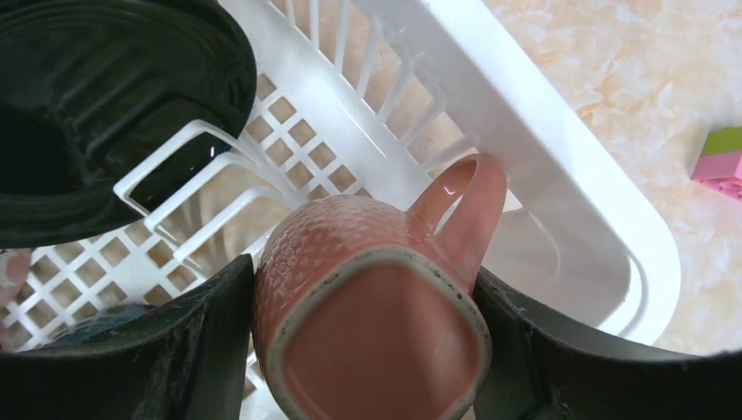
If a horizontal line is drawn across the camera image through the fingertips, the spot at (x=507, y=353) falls below it.
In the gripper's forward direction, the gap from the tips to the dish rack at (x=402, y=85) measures 2.9 in.
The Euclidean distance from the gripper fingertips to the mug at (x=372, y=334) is 2.3 in.
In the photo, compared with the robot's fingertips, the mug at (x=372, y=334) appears lower.
